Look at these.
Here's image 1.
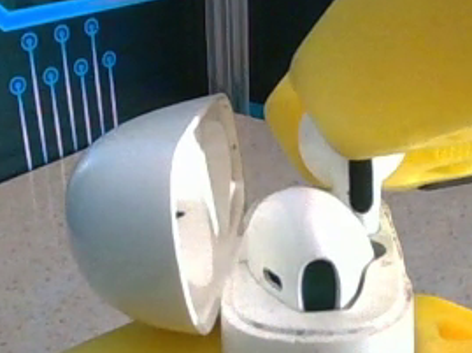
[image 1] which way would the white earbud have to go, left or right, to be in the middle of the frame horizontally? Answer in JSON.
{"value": "left"}
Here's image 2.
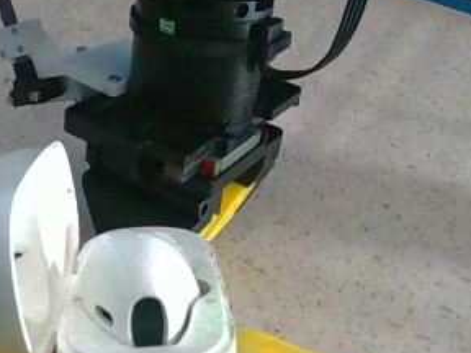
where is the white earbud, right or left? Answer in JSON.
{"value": "left"}
